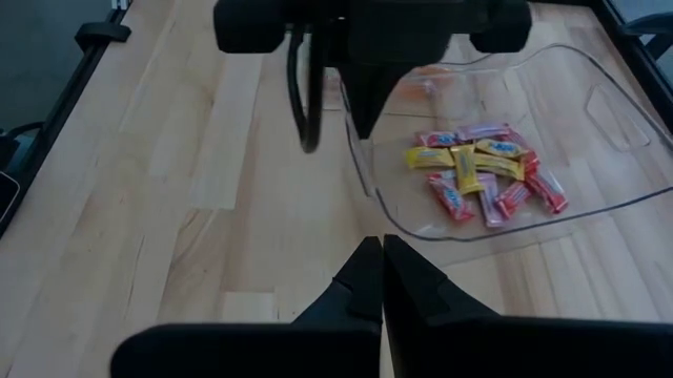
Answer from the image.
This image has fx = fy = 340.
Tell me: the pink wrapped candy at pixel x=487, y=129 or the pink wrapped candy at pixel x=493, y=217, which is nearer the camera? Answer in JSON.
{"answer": "pink wrapped candy at pixel x=493, y=217"}
